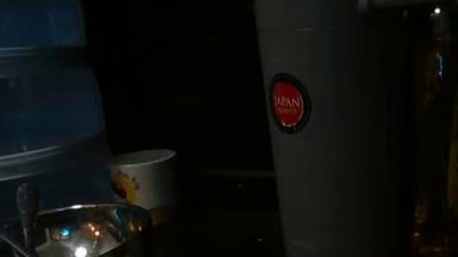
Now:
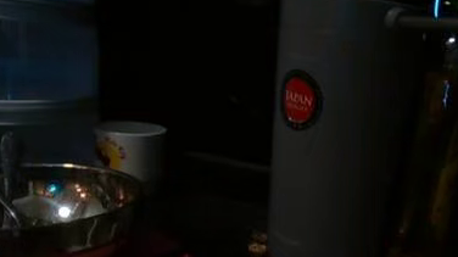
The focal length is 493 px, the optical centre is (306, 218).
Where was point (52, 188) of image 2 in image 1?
[66, 231]
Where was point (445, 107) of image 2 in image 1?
[442, 81]
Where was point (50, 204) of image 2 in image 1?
[67, 246]
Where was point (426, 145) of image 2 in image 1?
[429, 124]
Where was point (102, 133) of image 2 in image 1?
[115, 167]
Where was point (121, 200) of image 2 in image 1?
[131, 232]
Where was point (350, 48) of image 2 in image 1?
[328, 41]
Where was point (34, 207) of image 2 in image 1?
[54, 252]
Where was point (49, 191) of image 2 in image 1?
[63, 235]
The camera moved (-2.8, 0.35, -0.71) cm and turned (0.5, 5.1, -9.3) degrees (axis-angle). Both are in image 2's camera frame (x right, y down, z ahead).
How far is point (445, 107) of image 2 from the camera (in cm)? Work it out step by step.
In image 1: (442, 81)
Lens distortion: small
Without the rotation = (442, 81) rotated by (-0.5, -5.1, 9.3) degrees = (415, 108)
Parallax in x = 415 - 445 = -30 px
Pixels from centre = 415 - 306 = 109 px
Depth = (focal length × move right - pixels from centre × move ahead) / parallax = (493 × (-2.8) - 109 × (-0.71)) / (-30) = (-1380.4 - (-77.39)) / (-30) = -1303.01 / (-30) = 43.4 cm
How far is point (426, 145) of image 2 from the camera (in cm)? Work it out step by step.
In image 1: (429, 124)
Lens distortion: small
Without the rotation = (429, 124) rotated by (-0.5, -5.1, 9.3) degrees = (396, 147)
Parallax in x = 396 - 426 = -30 px
Pixels from centre = 396 - 306 = 90 px
Depth = (focal length × move right - pixels from centre × move ahead) / parallax = (493 × (-2.8) - 90 × (-0.71)) / (-30) = (-1380.4 - (-63.9)) / (-30) = -1316.5 / (-30) = 43.9 cm
